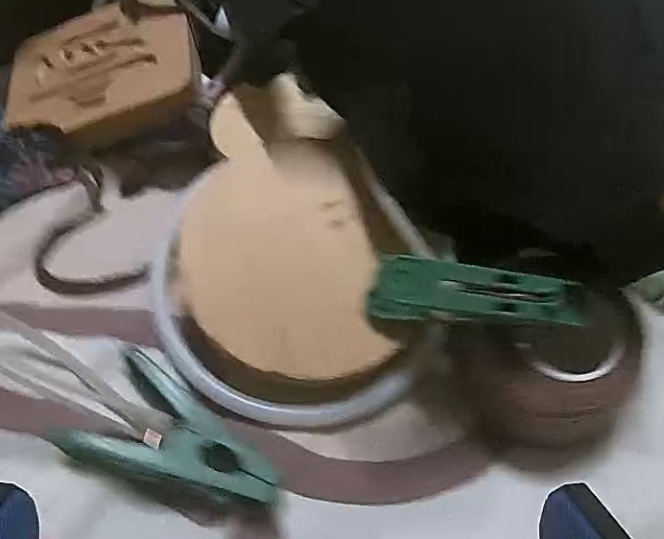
Input: Which has the larger distance to the camera, pixel [344, 185] or the green clip located at [183, 456]?
Output: pixel [344, 185]
Input: The round cork disc located at [279, 283] and pixel [177, 527]: which of them is farther from the lens?
Output: round cork disc located at [279, 283]
Input: Depth to pixel [451, 128], please. Report lengths in millimetres. Digits only.
Output: 131
Input: From where this photo was taken, how far away is pixel [297, 524]? Report lengths in millimetres. Digits only.
Output: 126
